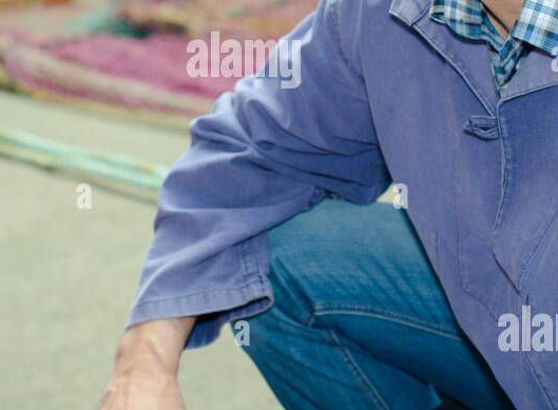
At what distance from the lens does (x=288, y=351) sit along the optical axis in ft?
6.09

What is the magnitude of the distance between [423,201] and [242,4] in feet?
11.3

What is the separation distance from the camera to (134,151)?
13.2ft

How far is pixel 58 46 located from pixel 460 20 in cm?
358

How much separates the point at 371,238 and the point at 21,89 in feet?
10.5

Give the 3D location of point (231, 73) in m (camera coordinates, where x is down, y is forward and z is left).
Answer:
(-0.46, 4.33, 0.17)

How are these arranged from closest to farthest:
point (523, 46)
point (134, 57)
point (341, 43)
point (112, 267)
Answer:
point (523, 46) < point (341, 43) < point (112, 267) < point (134, 57)

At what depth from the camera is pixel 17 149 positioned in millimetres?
4073

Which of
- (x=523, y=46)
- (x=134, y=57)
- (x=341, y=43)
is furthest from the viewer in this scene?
(x=134, y=57)

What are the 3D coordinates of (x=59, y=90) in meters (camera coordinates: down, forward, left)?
(-0.43, 4.63, 0.83)

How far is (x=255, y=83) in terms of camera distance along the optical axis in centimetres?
191

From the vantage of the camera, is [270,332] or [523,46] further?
[270,332]

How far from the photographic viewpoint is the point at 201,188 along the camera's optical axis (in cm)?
187

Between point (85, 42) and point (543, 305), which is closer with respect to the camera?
point (543, 305)

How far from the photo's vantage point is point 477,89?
5.11 ft

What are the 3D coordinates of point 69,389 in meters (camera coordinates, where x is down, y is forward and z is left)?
(0.39, 2.67, 0.45)

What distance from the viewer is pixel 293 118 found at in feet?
6.03

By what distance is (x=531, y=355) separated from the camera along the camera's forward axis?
1544 millimetres

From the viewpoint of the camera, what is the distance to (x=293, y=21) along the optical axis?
4.54m

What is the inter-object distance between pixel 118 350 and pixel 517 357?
551 millimetres

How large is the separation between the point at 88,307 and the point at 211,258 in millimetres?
1293

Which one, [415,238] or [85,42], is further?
[85,42]

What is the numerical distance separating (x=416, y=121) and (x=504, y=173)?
0.19 meters
